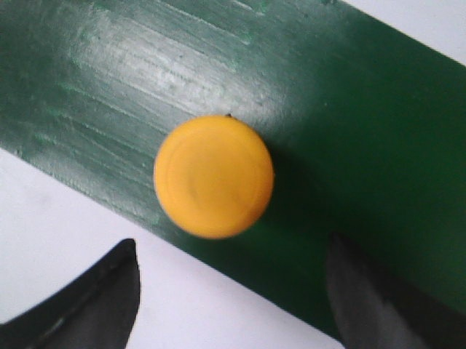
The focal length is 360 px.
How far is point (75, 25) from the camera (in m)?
0.18
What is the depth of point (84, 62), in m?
0.19
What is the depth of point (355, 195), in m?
0.18
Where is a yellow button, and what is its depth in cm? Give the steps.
Pixel: (214, 170)
Edges: (213, 115), (213, 238)
Size in the image = 238 - 115 = 123 px
True size ≈ 4.4 cm
Depth = focal length * true size / size in the image = 360 * 4.4 / 123 = 12.9 cm
